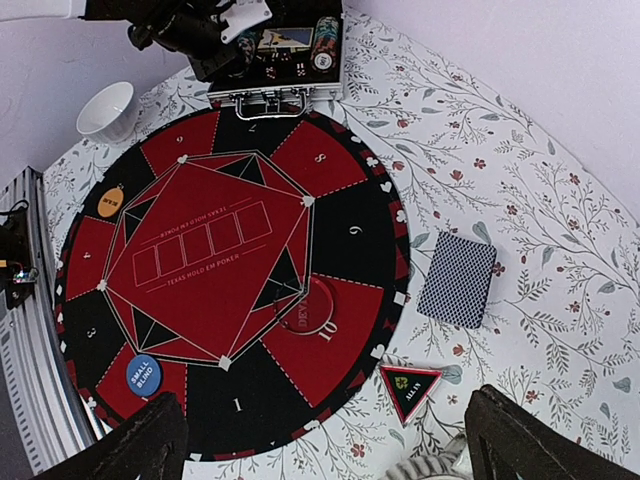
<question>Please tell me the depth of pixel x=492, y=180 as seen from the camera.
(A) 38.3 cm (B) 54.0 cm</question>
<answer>(A)</answer>
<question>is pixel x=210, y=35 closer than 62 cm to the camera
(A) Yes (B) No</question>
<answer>(A)</answer>
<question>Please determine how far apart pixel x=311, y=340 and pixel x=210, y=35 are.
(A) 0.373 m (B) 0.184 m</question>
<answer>(A)</answer>
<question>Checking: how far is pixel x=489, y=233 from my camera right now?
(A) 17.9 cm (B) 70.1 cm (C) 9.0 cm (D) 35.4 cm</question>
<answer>(D)</answer>
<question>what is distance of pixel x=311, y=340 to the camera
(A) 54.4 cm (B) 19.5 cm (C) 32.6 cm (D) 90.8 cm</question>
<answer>(C)</answer>
